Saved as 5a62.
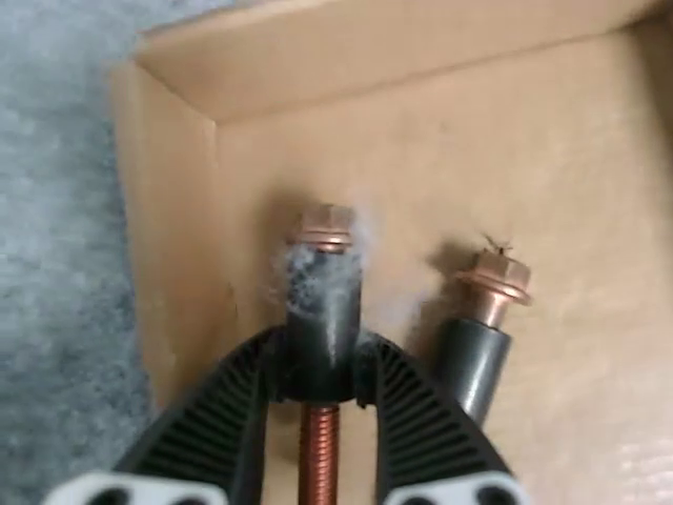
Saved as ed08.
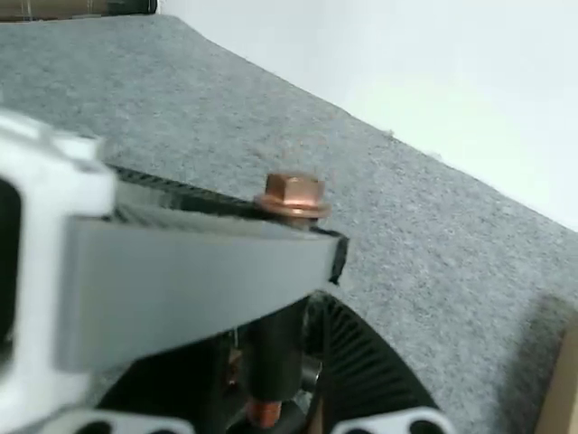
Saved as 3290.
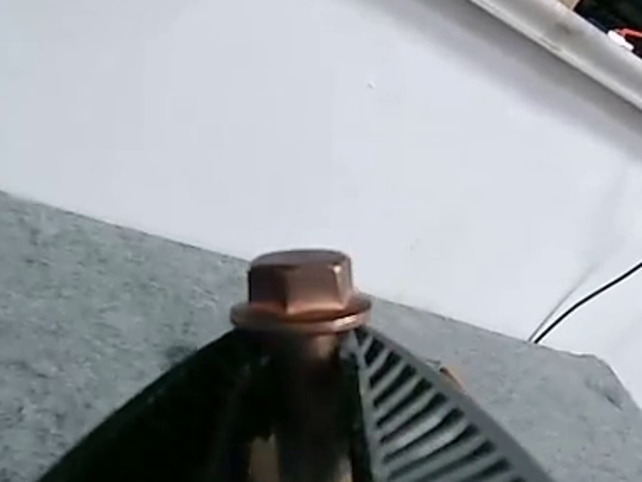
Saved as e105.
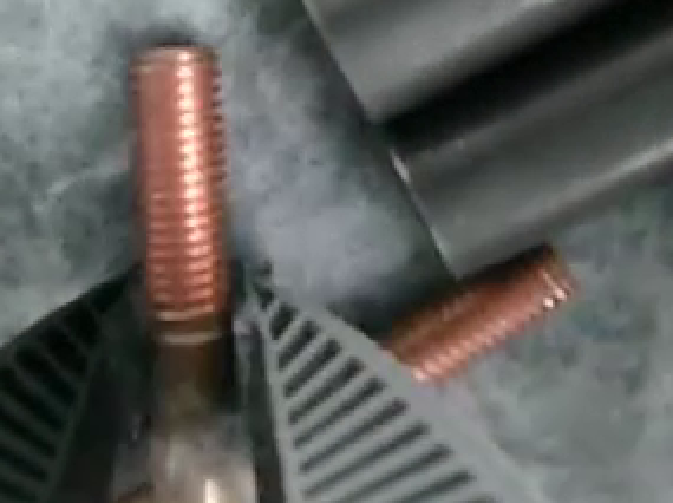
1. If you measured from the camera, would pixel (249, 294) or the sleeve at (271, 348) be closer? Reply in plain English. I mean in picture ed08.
Pixel (249, 294) sits closer.
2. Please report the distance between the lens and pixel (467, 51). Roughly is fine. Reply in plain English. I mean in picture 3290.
The depth is 54 cm.
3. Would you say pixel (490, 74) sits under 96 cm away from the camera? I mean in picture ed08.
Yes
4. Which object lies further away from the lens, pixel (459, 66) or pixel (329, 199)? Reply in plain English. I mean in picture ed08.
I'd go with pixel (459, 66).
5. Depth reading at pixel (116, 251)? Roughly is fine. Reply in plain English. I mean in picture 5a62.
Maybe 15 cm.
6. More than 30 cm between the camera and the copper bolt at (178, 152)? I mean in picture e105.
No
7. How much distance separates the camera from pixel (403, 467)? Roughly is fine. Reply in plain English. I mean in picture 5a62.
Pixel (403, 467) sits about 8 cm away.
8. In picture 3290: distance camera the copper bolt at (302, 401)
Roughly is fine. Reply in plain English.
I'd say 11 cm.
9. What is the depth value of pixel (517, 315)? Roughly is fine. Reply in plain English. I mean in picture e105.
I'd say 13 cm.
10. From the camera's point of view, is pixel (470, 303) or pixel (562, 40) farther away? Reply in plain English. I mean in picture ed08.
That would be pixel (562, 40).
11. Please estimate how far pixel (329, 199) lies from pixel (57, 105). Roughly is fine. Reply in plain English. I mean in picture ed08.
~28 cm
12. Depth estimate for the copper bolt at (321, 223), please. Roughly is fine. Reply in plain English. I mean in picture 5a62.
The depth is 11 cm.
